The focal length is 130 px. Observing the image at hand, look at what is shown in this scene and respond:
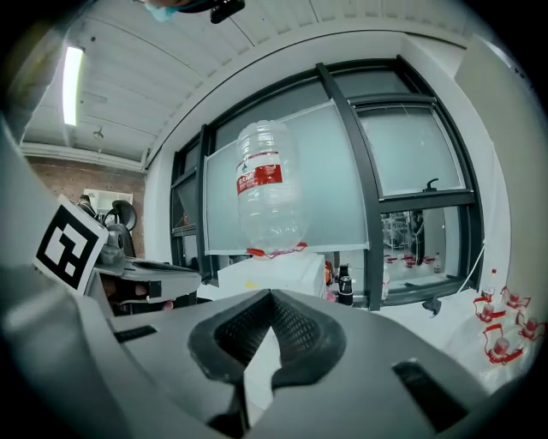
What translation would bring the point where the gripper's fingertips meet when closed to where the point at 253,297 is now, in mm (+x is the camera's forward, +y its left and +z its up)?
(-15, 9, -3)

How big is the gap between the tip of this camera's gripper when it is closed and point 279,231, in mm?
243

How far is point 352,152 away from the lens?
76.1 centimetres

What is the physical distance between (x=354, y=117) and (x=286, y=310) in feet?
3.832

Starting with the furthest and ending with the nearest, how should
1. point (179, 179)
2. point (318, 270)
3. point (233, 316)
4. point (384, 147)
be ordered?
point (179, 179) → point (384, 147) → point (318, 270) → point (233, 316)

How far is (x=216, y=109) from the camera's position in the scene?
123.8 centimetres

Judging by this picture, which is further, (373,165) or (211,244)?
(211,244)

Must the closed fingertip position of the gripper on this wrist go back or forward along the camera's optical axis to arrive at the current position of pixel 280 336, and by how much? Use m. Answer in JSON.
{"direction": "back", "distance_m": 0.021}

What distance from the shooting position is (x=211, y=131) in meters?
1.517

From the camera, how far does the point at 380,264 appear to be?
61.7 cm

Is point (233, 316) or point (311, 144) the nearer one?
point (233, 316)

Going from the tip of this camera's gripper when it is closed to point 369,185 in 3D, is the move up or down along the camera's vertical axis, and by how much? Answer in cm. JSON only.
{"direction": "up", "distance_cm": 29.2}

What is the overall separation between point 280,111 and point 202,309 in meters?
1.577

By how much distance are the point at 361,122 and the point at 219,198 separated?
1.474 meters

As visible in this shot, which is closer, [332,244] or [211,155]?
[332,244]

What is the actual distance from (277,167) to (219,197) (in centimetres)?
116.3

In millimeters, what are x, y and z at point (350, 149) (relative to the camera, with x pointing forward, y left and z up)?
(765, -546, 536)

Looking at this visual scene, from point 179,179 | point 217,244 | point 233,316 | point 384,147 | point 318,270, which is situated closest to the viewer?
point 233,316

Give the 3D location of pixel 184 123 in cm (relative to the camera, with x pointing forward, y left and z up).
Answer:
(131.3, 125.5, 142.7)

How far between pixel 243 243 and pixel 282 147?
977 mm

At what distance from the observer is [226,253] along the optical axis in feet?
4.205

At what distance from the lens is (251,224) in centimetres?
36.9

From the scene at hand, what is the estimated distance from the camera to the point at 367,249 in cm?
70.9

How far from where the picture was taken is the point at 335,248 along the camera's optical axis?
833 mm

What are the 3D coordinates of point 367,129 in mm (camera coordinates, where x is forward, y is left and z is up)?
(689, -684, 698)

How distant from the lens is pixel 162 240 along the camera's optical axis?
64.11 inches

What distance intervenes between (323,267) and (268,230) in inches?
8.60
